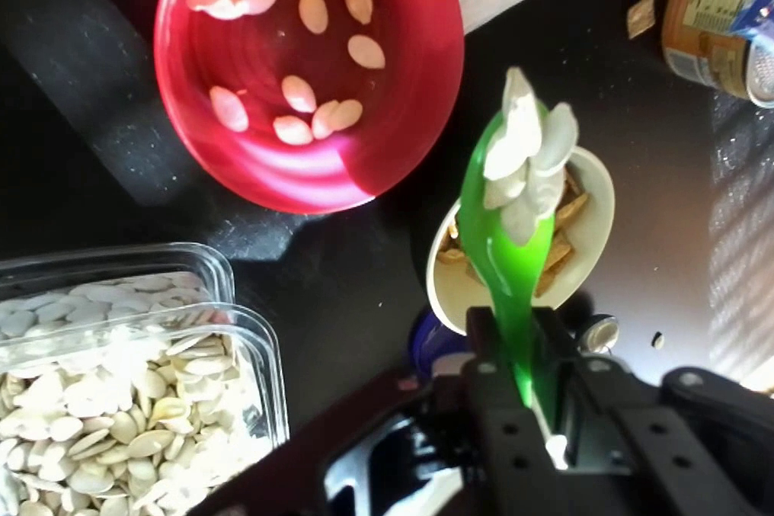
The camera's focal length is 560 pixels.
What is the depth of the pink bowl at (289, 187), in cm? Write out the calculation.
Physical span ≈ 11.7 cm
Opposite edges: (164, 107), (452, 107)
Span in pixels = 452 - 164 = 288 px
Distance from the camera = focal length · physical span / span in pixels = 560 · 11.7 / 288 = 22.8 cm
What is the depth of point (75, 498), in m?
0.273
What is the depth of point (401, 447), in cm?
11.9
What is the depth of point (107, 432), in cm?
26.8
